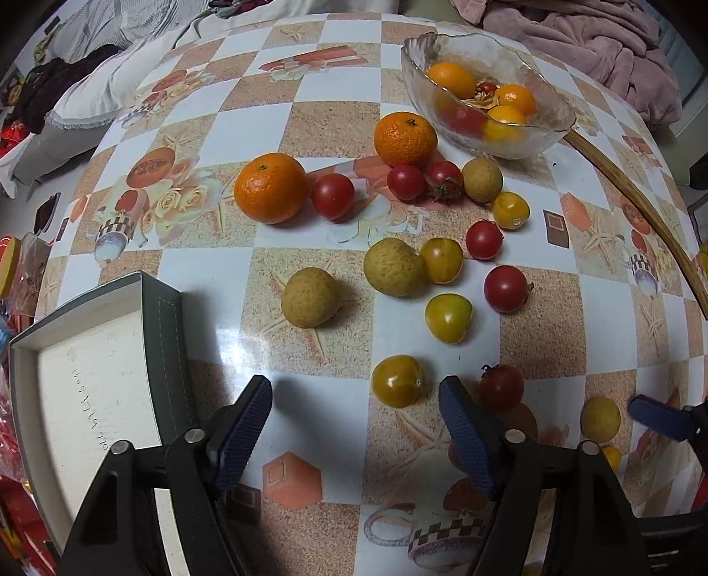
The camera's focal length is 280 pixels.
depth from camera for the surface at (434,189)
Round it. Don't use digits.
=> fourteen centimetres
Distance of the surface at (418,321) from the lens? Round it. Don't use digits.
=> thirteen centimetres
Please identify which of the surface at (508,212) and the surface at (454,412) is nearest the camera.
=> the surface at (454,412)
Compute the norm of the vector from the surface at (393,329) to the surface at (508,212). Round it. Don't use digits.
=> nine centimetres
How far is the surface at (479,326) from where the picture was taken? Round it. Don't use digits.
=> thirteen centimetres
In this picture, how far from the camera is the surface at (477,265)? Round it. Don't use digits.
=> fourteen centimetres
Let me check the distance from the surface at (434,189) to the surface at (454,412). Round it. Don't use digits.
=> eleven centimetres
